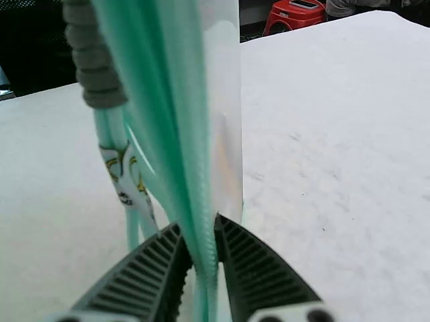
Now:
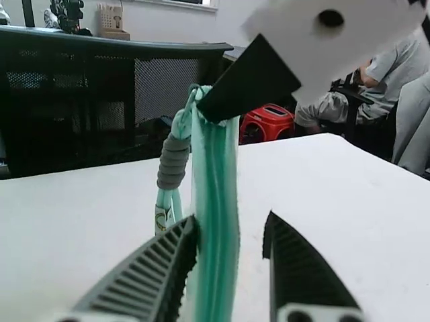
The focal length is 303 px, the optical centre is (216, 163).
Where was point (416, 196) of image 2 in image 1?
out of view
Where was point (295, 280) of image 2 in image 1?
on the gripper
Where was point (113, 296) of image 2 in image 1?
on the gripper
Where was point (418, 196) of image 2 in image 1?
out of view
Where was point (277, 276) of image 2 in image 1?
on the gripper
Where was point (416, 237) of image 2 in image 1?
out of view
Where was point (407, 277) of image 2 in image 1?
out of view
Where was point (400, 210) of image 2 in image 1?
out of view
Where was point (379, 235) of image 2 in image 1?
out of view
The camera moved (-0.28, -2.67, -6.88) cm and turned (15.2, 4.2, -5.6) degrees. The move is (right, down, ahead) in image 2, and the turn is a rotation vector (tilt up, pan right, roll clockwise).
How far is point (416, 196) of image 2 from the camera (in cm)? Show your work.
Same point in image 1: out of view, so can't triangulate
Depth ≈ 46.1 cm
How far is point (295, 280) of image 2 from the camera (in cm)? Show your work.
Same point in image 1: it moves with the camera, so can't triangulate
Depth ≈ 8.9 cm
